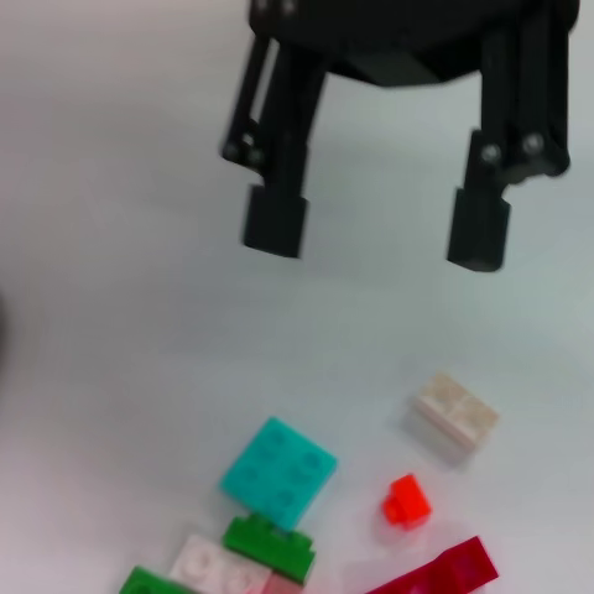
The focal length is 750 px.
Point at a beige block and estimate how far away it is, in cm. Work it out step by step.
Location: (454, 412)
Endpoints: (424, 387), (487, 437)
Size in the image = √((487 − 424)² + (437 − 387)²) = 80 px
Actual size ≈ 3.0 cm
Depth = focal length × actual size / size in the image = 750 × 3.0 / 80 = 28.1 cm
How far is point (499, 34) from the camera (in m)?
0.18
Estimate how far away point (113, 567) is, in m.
0.26
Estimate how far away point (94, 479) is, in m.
0.27
